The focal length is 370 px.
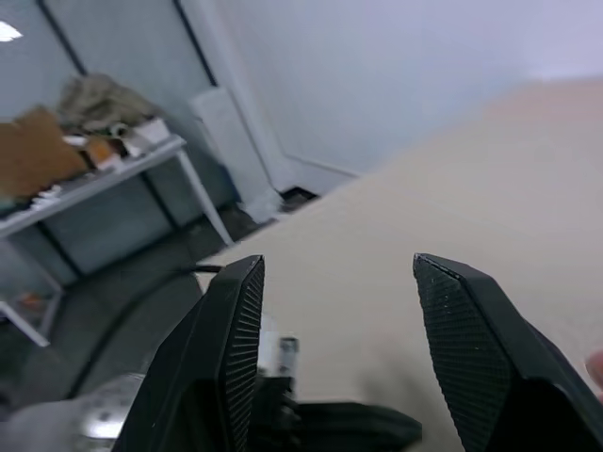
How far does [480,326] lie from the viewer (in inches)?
2.65

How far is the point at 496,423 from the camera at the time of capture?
0.064 meters

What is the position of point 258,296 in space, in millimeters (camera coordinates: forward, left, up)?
(94, 10, -18)

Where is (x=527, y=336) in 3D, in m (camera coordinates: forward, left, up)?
(0.064, -0.039, -0.019)

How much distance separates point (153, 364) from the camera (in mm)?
63

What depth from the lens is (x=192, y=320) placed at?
0.228 feet

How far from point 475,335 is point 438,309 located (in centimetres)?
1.8

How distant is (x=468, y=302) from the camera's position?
7.2 centimetres

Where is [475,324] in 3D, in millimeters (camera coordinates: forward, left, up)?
(69, -33, -18)

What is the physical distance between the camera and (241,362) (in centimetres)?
7.1

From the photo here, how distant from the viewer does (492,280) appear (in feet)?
0.249

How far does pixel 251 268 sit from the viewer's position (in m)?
0.088

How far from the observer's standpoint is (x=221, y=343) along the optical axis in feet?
0.210
